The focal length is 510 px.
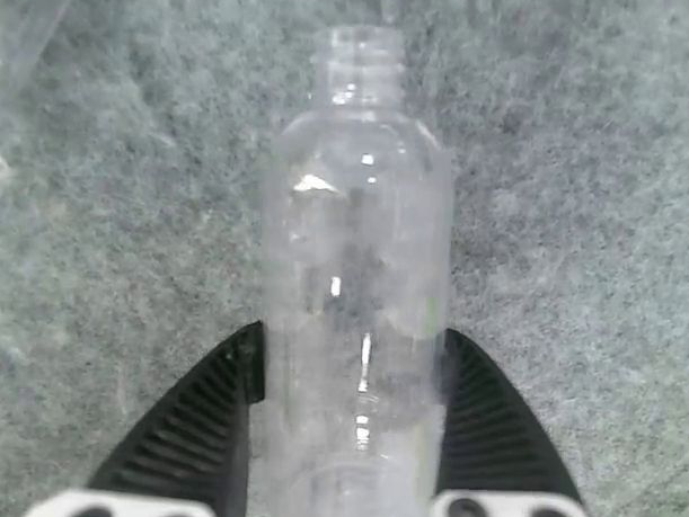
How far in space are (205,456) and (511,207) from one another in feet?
0.357

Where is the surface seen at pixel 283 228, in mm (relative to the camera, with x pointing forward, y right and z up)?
(134, -16, 8)

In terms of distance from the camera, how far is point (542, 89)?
0.468 feet

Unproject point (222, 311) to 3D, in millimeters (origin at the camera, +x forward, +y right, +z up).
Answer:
(147, -35, -15)

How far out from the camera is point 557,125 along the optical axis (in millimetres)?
146

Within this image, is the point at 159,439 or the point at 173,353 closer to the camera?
the point at 159,439

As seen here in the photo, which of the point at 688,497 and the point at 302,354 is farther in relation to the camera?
the point at 688,497

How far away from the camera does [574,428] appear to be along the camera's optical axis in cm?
17.8

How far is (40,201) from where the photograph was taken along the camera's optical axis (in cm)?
13.2

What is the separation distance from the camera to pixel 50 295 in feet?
0.456

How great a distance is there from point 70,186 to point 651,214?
0.167m

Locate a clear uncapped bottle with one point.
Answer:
[360, 216]

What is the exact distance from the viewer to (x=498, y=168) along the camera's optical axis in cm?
14.7

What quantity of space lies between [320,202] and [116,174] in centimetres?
5.4

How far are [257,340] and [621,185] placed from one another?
11.6 centimetres

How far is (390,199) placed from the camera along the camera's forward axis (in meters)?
0.131

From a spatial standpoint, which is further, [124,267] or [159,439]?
[124,267]

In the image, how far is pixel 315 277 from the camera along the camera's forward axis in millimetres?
134
